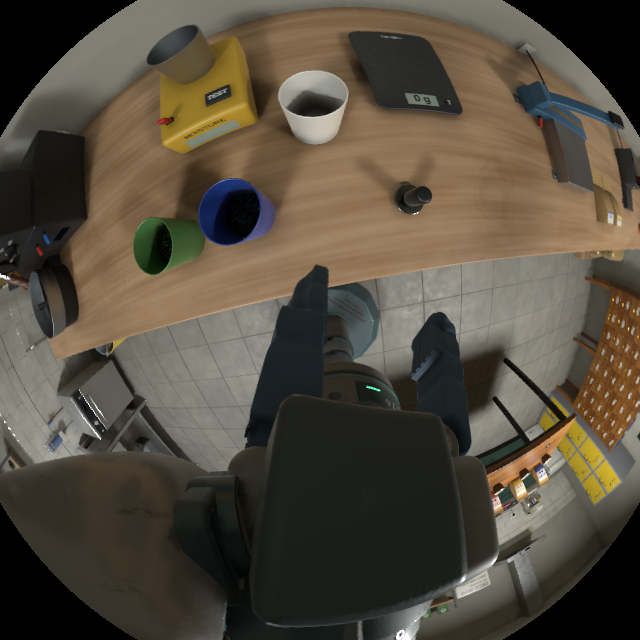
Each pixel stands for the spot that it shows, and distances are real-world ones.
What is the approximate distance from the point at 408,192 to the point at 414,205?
22 millimetres

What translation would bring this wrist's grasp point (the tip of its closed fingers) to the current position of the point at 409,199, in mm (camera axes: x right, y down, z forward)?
(128, -154, 122)

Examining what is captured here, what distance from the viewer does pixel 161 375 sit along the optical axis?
157.9 cm

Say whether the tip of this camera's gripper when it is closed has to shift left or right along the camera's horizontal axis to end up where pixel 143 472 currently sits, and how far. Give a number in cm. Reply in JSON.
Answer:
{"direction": "left", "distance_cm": 3.9}

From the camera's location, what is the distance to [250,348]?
1445 mm

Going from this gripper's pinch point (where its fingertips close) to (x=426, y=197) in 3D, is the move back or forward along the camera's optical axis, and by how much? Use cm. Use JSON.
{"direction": "forward", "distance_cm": 9.4}

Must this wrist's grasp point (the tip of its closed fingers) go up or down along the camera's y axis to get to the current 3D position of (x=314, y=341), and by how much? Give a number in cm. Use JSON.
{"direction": "down", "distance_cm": 2.9}

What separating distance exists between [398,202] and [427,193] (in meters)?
0.062

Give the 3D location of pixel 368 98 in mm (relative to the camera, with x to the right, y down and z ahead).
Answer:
(80, -367, 230)

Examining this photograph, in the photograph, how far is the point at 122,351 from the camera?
4.929ft

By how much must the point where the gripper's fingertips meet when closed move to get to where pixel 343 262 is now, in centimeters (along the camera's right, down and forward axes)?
(3.6, -7.1, 19.6)

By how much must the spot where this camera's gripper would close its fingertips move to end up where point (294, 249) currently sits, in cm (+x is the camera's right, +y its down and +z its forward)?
(-4.2, -9.0, 18.9)

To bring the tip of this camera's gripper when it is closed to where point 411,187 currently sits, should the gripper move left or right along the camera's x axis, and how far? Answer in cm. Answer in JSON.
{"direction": "right", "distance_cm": 14.3}

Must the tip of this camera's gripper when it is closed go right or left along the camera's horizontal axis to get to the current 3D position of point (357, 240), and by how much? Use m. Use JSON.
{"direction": "right", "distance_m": 0.057}

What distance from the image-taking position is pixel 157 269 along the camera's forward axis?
10.61 inches

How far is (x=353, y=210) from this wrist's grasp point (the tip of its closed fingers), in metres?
0.226

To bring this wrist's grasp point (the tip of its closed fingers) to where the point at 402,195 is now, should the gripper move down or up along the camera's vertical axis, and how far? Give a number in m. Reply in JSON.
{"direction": "up", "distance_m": 0.173}

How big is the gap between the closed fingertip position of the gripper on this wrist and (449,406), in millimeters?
106

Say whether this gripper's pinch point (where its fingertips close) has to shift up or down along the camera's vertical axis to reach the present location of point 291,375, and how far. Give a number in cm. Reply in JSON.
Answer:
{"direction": "down", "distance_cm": 3.8}
